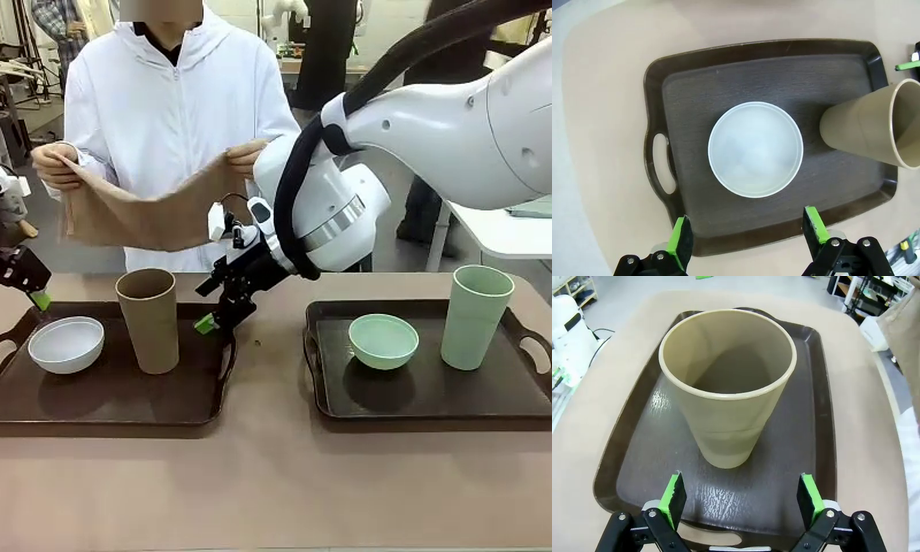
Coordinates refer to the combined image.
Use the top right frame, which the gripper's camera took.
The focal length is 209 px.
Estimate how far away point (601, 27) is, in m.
0.243
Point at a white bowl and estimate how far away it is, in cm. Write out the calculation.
Pixel: (755, 149)
Edge pixels: (708, 149), (802, 149)
Span in the image = 802 - 708 = 94 px
Actual span ≈ 12.3 cm
Depth = focal length · actual span / span in the image = 209 · 12.3 / 94 = 27.3 cm
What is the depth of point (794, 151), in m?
0.268
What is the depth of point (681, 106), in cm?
27.3
